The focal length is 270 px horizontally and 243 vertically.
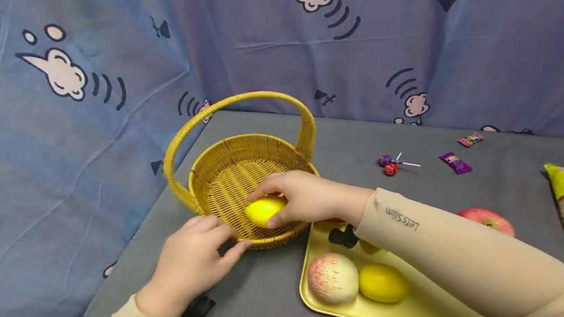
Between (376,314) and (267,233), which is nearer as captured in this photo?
(376,314)

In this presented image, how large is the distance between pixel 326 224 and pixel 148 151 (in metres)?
0.394

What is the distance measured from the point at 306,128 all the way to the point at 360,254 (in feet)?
0.827

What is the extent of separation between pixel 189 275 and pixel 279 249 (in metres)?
0.184

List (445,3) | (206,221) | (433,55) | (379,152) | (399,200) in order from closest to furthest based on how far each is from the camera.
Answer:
(399,200) < (206,221) < (445,3) < (433,55) < (379,152)

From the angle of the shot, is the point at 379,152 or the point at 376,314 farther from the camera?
the point at 379,152

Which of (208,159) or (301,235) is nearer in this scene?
(301,235)

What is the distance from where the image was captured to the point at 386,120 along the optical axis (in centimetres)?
69.5

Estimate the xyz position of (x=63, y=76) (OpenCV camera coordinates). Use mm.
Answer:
(-310, -129, 382)

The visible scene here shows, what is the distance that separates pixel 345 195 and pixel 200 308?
0.977 feet

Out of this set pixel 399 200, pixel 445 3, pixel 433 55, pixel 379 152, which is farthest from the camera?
pixel 379 152

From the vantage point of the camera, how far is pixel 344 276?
1.267 feet

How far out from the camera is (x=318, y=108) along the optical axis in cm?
70.5

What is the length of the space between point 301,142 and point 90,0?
0.405 meters

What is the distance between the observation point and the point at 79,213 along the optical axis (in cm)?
41.3

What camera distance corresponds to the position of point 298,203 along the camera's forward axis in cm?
37.1

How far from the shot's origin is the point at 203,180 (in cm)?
57.4

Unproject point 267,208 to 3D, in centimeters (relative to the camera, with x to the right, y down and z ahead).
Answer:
(-2.4, 8.9, 43.8)

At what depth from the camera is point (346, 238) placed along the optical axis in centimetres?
39.9

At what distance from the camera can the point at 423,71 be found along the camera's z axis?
0.589 m

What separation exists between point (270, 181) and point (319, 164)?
25.1 cm

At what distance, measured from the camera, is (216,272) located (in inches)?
14.31

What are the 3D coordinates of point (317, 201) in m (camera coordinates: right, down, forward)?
(0.046, 0.063, 0.359)
